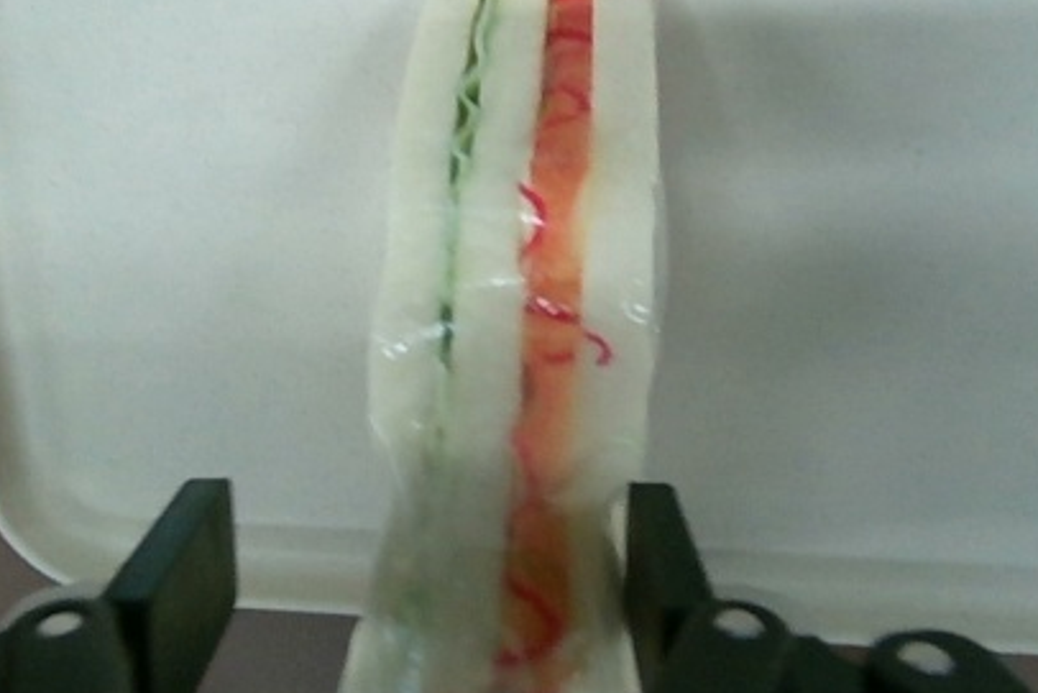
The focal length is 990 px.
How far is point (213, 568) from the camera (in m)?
0.144
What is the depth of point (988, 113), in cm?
21.6
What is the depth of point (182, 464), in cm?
26.3
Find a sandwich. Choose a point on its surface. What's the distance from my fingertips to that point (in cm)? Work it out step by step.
Where the fingertips would meet: pixel (434, 520), depth ≈ 16.3 cm
Sandwich: pixel (517, 239), depth ≈ 15.4 cm
Forward = object depth - fingertip depth = 15.4 - 16.3 = -0.9 cm
Right of the fingertips ≈ 1.4 cm
Down from the fingertips ≈ -4.7 cm
Straight-line distance = sqrt(forward^2 + right^2 + down^2) = sqrt((-0.9)^2 + 1.4^2 + (-4.7)^2) = 5.0 cm
